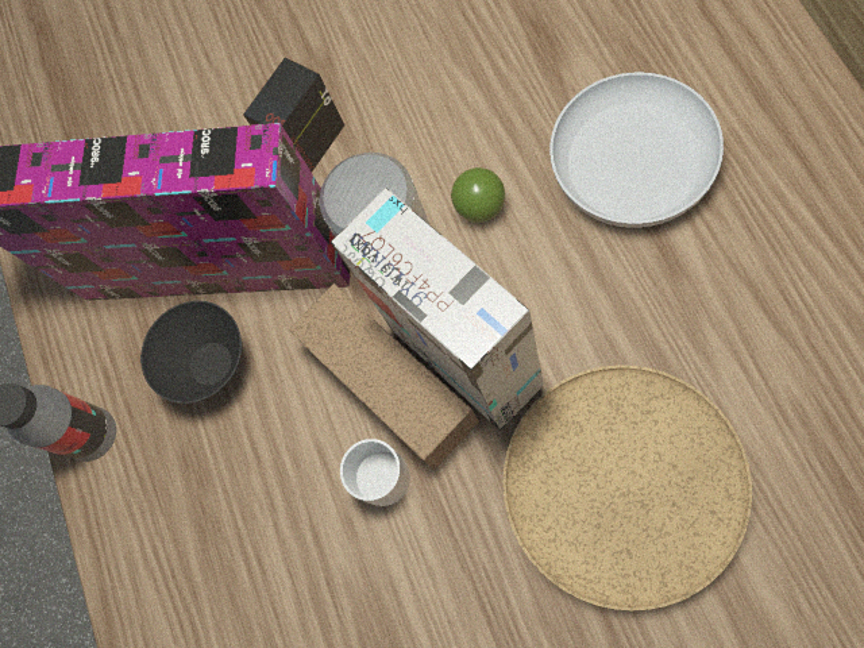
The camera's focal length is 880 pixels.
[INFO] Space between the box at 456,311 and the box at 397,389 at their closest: 0.6 cm
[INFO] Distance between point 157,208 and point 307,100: 17.3 cm
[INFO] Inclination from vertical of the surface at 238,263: 0 degrees
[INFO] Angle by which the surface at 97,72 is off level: 0 degrees
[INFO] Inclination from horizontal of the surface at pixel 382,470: 0 degrees
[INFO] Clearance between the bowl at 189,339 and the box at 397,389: 3.8 cm
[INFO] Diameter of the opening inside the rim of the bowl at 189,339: 7.8 cm
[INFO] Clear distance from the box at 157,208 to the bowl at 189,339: 2.1 cm
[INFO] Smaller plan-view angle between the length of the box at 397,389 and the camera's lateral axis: 44 degrees
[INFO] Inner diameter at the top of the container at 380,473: 3.9 cm
